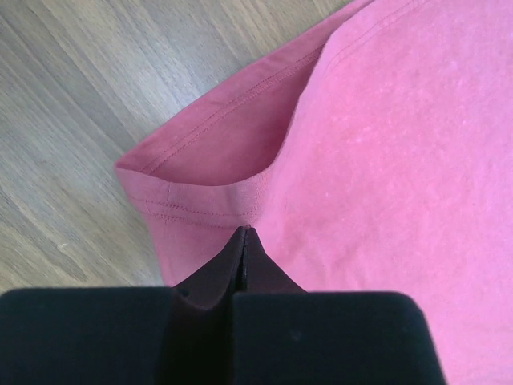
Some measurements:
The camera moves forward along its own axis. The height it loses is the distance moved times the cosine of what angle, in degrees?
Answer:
19
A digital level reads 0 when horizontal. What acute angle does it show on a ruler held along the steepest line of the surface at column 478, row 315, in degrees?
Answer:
0
